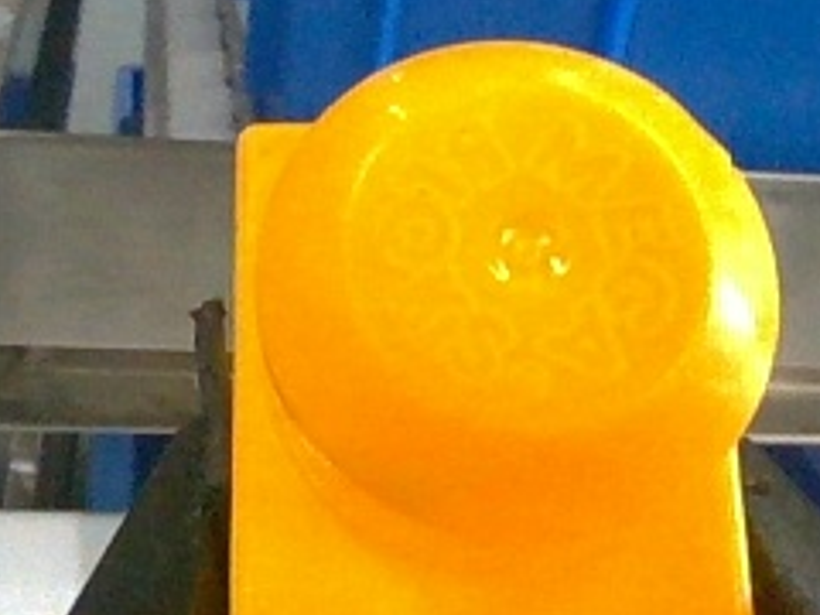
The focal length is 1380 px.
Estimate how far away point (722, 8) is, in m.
0.397
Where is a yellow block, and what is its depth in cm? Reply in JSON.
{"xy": [507, 268], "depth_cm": 7.0}
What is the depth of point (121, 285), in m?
0.411
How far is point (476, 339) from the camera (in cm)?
6.8
